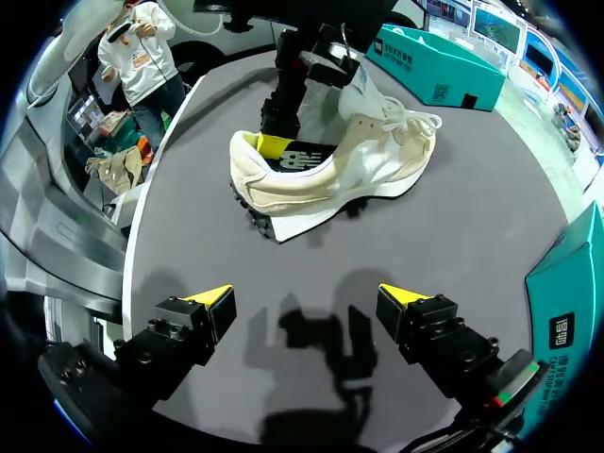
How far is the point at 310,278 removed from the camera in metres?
0.21

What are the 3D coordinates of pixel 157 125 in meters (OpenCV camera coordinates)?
(-0.818, -0.501, 0.785)

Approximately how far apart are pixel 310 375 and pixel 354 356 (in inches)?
1.95

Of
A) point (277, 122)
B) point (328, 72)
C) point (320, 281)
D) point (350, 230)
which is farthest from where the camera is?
point (350, 230)

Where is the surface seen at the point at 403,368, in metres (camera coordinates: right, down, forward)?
(0.101, 0.158, 0.145)

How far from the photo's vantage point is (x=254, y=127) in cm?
34.7

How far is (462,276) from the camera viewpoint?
0.588 ft

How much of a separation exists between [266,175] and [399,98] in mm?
386

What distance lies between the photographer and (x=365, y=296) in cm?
19.1

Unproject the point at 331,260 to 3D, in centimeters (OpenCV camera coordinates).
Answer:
(2.8, 4.8, 21.4)

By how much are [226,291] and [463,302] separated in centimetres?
24.6

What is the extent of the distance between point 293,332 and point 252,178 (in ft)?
0.51

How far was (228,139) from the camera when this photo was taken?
342 millimetres

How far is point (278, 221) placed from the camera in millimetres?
218

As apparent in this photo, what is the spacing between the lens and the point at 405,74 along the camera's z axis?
0.35m

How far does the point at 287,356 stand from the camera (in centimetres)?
17.0

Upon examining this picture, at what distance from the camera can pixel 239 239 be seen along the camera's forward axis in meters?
0.24

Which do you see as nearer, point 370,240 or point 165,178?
point 370,240

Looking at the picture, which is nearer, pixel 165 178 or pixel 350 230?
pixel 350 230

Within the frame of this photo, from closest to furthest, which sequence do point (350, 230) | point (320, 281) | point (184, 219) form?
point (320, 281), point (350, 230), point (184, 219)

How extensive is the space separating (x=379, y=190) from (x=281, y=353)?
0.21 metres

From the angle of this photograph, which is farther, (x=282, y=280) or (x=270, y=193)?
(x=282, y=280)

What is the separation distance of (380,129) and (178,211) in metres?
0.31
